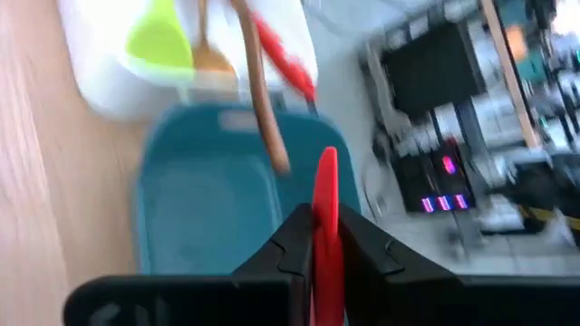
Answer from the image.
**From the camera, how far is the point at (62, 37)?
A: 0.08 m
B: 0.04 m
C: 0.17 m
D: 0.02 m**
C: 0.17 m

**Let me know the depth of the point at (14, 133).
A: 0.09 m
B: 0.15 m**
B: 0.15 m

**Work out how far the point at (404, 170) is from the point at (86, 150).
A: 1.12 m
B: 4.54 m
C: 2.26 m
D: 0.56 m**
C: 2.26 m

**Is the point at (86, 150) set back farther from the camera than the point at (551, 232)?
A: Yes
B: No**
B: No

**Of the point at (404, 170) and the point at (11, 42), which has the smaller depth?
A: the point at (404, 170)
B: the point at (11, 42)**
B: the point at (11, 42)

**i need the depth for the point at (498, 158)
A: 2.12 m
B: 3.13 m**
A: 2.12 m

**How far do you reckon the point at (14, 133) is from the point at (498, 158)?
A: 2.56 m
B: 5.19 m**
A: 2.56 m

